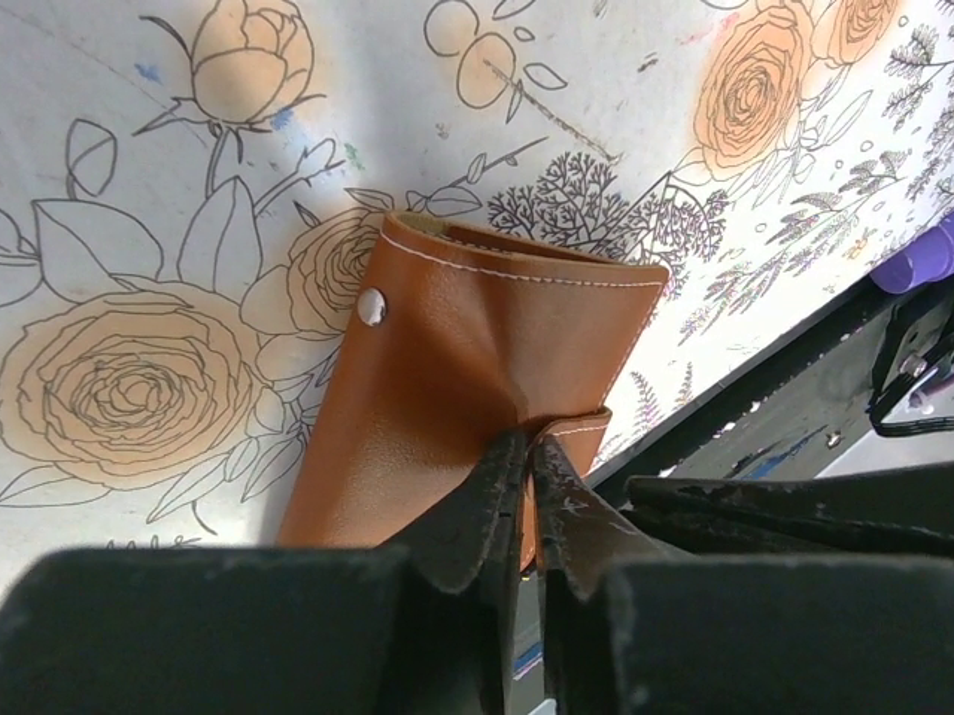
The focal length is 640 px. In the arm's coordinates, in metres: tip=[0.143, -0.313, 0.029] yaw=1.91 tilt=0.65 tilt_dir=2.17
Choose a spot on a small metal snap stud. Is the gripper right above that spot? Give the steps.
Small metal snap stud: at (371, 304)
Spot straight below the gripper: (481, 399)
Error right in the picture ~ -0.026 m
Error up in the picture ~ 0.045 m
Picture right, in the arm's axes = (cos(yaw), sin(yaw)) = (cos(1.91), sin(1.91)) = (-0.333, 0.943)
Picture up, in the arm's axes = (-sin(yaw), cos(yaw)) = (-0.943, -0.333)
Move = error right * picture right + error up * picture up = -0.026 * (-0.333, 0.943) + 0.045 * (-0.943, -0.333) = (-0.034, -0.040) m
Goal = tip + move = (0.143, -0.313) + (-0.034, -0.040) = (0.109, -0.353) m
Distance to move = sqrt((-0.034)**2 + (-0.040)**2) = 0.052 m
Lined up (within 0.02 m)? 0.052 >= 0.02, so no
